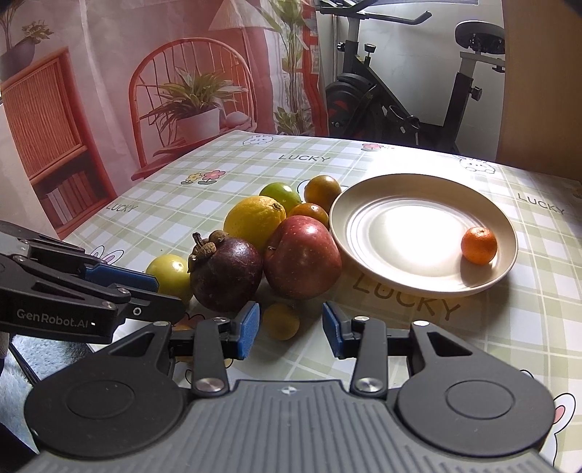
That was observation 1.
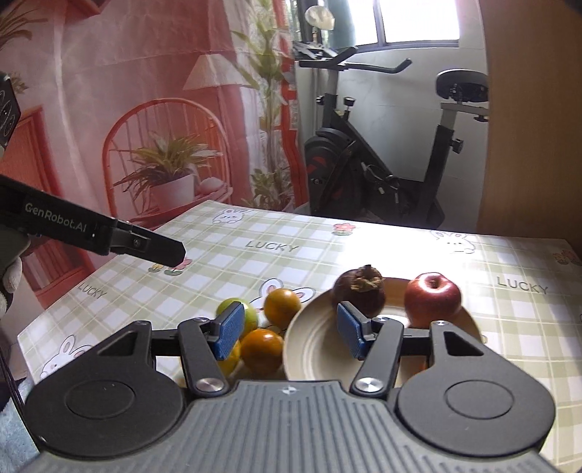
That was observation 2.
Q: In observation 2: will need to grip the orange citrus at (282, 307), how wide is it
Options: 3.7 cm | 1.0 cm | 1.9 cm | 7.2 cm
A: 3.7 cm
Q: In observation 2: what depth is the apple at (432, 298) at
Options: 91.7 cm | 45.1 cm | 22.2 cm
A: 22.2 cm
